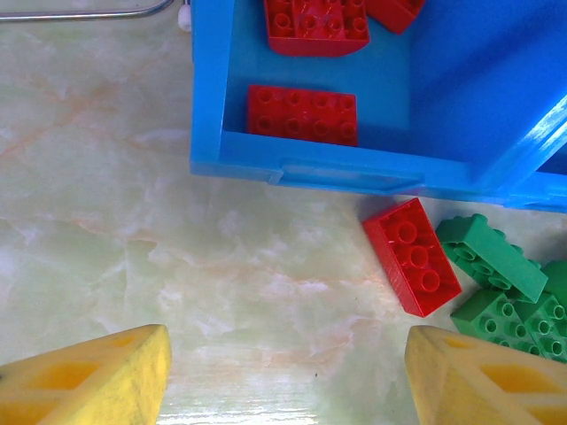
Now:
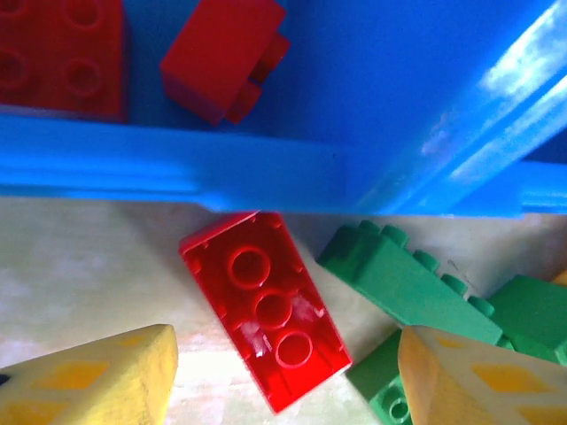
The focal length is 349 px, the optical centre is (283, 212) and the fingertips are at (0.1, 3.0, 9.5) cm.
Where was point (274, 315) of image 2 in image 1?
[419, 260]
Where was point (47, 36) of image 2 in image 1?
[335, 114]
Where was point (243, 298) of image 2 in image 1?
[404, 249]
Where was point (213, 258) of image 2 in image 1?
[389, 226]
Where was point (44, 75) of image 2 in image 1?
[333, 130]
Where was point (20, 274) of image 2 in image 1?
[283, 238]
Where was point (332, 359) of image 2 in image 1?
[451, 289]
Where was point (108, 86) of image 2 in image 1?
[356, 133]
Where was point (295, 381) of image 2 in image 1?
[431, 299]
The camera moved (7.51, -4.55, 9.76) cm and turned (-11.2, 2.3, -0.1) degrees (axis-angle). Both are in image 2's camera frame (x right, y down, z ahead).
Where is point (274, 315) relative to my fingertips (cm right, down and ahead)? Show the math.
Same point in image 1: (419, 260)
Lens distortion: small
Corrected for the turn = (419, 260) rotated by (11.2, -2.3, 0.1) degrees = (402, 191)
Shift in x = 402 - 274 = 128 px
Pixels from centre = 402 - 283 = 119 px
Depth = (focal length * move right - pixels from centre * move ahead) / shift = (349 * 7.51 - 119 * 9.76) / 128 = (2620.99 - 1161.44) / 128 = 1459.55 / 128 = 11.4 cm
Right of the camera = (x - centre x) * depth / focal length = (274 - 283) * 11.4 / 349 = -0.3 cm
Down from the camera = (y - centre y) * depth / focal length = (315 - 212) * 11.4 / 349 = 3.4 cm
From the fingertips = (right, down, depth) - fingertips = (-0.3, 3.4, 11.4) - (0.1, 3.0, 9.5) = (-0.4, 0.4, 1.9) cm
Between the fingers? maybe
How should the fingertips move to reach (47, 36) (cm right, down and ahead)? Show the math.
Same point in image 1: (335, 114)
Lens distortion: small
Corrected for the turn = (335, 114) rotated by (11.2, -2.3, 0.1) degrees = (324, 36)
Shift in x = 324 - 47 = 277 px
Pixels from centre = 324 - 283 = 41 px
Depth = (focal length * move right - pixels from centre * move ahead) / shift = (349 * 7.51 - 41 * 9.76) / 277 = (2620.99 - 400.16) / 277 = 2220.83 / 277 = 8.0 cm
Right of the camera = (x - centre x) * depth / focal length = (47 - 283) * 8.0 / 349 = -5.4 cm
Down from the camera = (y - centre y) * depth / focal length = (36 - 212) * 8.0 / 349 = -4.0 cm
From the fingertips = (right, down, depth) - fingertips = (-5.4, -4.0, 8.0) - (0.1, 3.0, 9.5) = (-5.5, -7.0, -1.5) cm
Between the fingers? no
